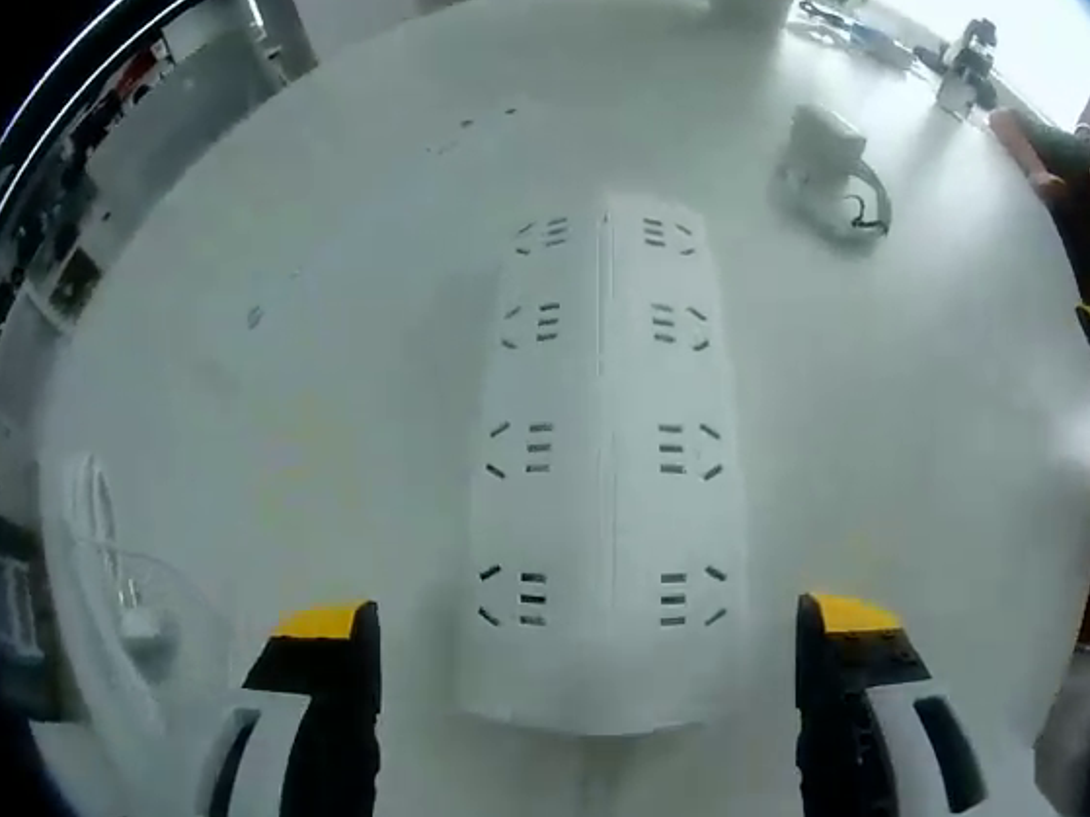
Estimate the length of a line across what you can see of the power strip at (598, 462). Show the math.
Physical size ≈ 8.6 cm
Edges: (470, 456), (740, 470)
Size in pixels = sqrt((740 - 470)^2 + (470 - 456)^2) = 270 px
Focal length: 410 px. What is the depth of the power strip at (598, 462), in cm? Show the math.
Depth = focal length * physical size / size in pixels = 410 * 8.6 / 270 = 13.1 cm
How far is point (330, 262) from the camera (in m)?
0.198
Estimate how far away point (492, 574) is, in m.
0.112
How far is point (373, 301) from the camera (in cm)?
18.5
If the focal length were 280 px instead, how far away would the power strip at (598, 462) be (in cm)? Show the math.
Depth = focal length * physical size / size in pixels = 280 * 8.6 / 270 = 8.9 cm
